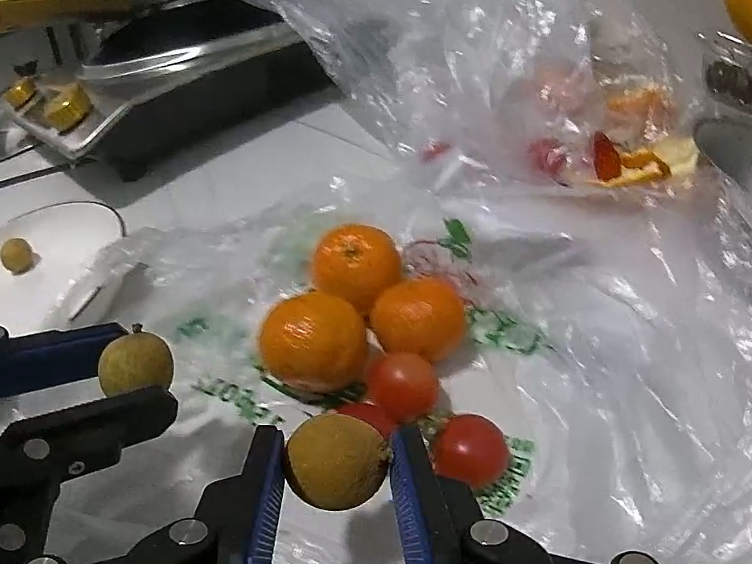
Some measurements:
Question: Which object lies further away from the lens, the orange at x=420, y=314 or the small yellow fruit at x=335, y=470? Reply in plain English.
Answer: In this photo, of the orange at x=420, y=314 and the small yellow fruit at x=335, y=470, the more distant one is the orange.

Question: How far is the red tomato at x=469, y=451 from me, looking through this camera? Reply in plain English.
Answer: The camera's distance to the red tomato at x=469, y=451 comes out to 162 mm.

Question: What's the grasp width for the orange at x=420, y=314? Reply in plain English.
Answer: The real width of the orange at x=420, y=314 is roughly 38 mm.

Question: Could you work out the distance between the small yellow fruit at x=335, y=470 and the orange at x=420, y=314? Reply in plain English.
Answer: The segment joining the small yellow fruit at x=335, y=470 and the orange at x=420, y=314 has a length of 101 mm.

